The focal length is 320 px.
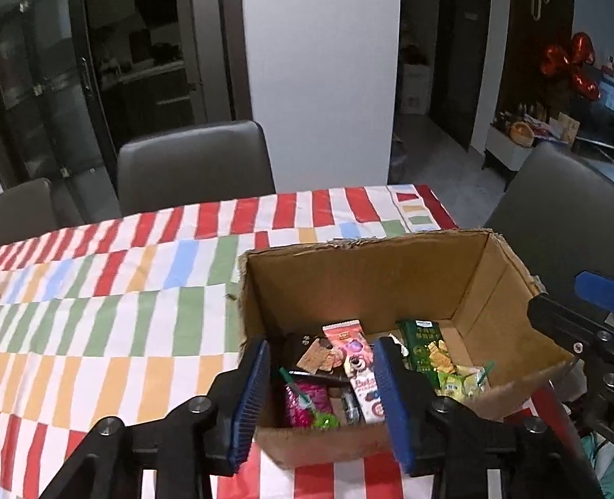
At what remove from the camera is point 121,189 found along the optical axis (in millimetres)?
651

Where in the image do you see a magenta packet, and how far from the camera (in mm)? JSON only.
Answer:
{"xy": [304, 402], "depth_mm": 257}

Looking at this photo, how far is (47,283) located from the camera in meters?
0.450

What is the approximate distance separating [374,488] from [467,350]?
0.609 feet

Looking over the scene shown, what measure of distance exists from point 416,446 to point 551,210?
2.394ft

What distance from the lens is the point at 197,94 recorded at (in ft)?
4.447

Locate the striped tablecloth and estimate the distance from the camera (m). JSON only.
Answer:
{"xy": [119, 306], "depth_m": 0.408}

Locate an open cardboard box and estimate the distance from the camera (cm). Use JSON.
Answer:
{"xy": [366, 276], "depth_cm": 28.2}

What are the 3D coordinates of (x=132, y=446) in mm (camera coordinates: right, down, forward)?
(-49, 53, 65)

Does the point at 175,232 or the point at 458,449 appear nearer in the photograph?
the point at 458,449

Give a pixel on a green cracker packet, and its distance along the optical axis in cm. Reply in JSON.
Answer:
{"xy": [426, 345], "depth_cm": 30.2}

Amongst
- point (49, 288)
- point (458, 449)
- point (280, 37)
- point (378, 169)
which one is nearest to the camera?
point (458, 449)

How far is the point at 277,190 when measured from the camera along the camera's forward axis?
4.798ft

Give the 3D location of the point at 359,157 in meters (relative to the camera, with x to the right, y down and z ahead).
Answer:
(0.233, -0.419, 1.386)

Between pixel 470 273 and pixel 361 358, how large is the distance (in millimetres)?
143

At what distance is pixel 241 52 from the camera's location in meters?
1.028

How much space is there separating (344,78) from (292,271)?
1.131 meters

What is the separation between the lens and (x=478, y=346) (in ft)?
0.970

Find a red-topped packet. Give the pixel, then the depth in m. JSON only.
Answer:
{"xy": [344, 332], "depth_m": 0.311}

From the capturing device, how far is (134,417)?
0.933 feet

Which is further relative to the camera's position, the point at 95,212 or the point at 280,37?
the point at 95,212

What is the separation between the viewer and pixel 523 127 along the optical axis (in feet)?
5.517
